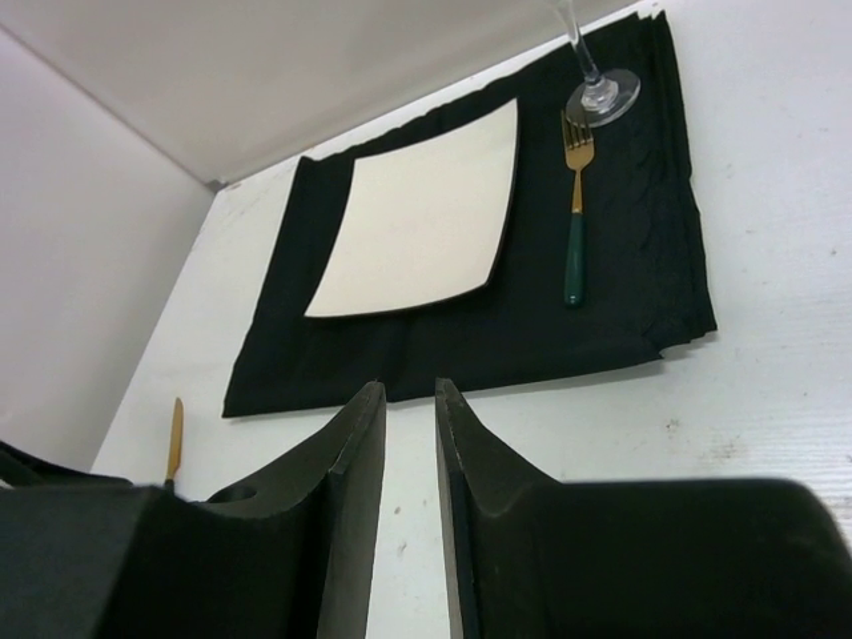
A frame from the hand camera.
sensor-to-placemat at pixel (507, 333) distance (inches):
15.2
lateral correction for the placemat:
right
forward reach from fingertips to the fork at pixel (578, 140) (inches):
12.6
